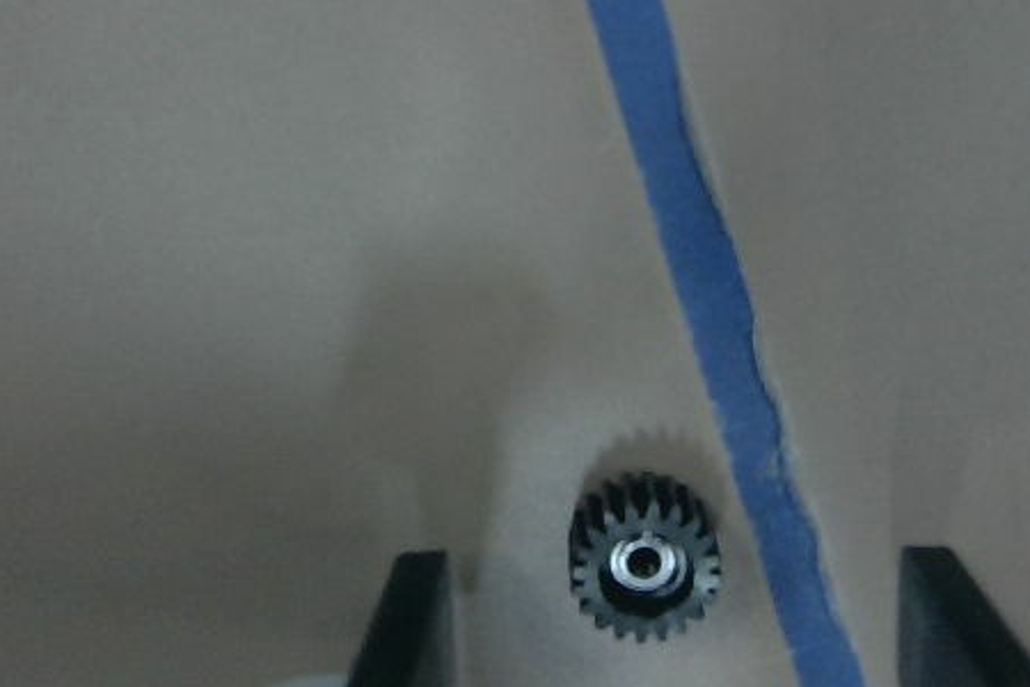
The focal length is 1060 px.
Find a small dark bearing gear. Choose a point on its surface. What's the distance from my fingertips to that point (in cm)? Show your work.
Where the fingertips would meet: at (672, 598), depth ≈ 16.0 cm
Small dark bearing gear: at (642, 539), depth ≈ 15.5 cm
Ahead = object depth - fingertip depth = 15.5 - 16.0 = -0.5 cm
Right of the fingertips ≈ -0.5 cm
Down from the fingertips ≈ -1.1 cm
Total distance = √(ahead² + right² + down²) = √((-0.5)² + (-0.5)² + (-1.1)²) = 1.3 cm
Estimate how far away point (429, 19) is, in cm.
14.4
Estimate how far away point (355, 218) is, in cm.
14.9
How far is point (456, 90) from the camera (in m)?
0.146
